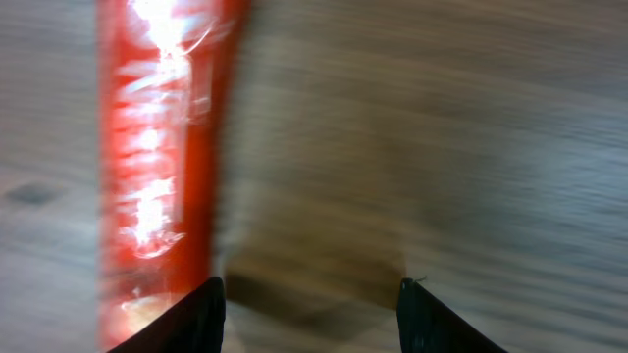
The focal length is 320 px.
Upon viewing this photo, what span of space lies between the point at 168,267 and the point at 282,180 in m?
0.040

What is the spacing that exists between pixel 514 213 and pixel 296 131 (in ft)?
0.214

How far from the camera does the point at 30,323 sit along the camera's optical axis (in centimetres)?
10.6

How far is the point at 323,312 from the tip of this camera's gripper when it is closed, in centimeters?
1.0

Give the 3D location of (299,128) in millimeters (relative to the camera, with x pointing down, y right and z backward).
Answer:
(-13, -3, -87)

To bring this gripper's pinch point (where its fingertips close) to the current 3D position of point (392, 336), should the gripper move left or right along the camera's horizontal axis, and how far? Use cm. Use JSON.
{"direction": "right", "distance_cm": 2.6}

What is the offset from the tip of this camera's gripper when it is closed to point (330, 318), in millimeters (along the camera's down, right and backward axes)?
(10, 6, -5)

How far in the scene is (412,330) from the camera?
0.265 feet

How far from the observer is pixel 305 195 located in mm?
91

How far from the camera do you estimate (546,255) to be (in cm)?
9.1

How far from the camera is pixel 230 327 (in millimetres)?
102

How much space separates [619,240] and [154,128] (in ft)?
0.429

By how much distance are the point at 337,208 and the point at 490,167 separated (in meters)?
0.043

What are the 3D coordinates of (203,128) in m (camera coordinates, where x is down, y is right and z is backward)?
(-0.012, -0.028, -0.083)

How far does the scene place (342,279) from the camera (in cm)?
9.6

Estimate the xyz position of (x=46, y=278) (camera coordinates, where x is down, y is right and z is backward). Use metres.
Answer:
(0.033, -0.085, -0.102)

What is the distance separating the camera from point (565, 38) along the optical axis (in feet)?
0.257

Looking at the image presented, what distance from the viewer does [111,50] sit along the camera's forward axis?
8.1cm

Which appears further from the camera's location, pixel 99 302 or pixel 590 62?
pixel 99 302

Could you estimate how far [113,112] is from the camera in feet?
0.272

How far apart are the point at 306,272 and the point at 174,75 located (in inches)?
2.58

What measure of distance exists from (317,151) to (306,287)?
0.139 feet

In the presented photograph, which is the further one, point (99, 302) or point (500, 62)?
point (99, 302)
